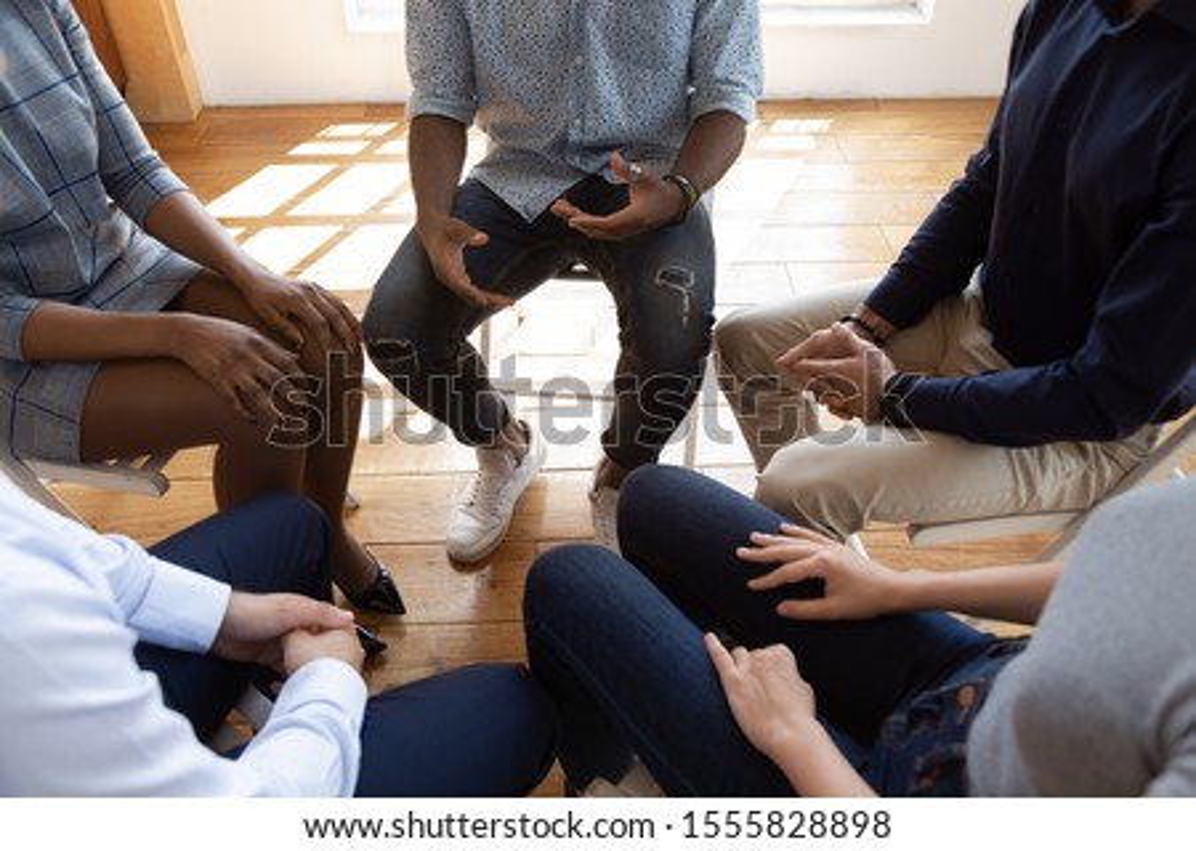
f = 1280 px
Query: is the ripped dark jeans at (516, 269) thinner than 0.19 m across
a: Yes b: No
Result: b
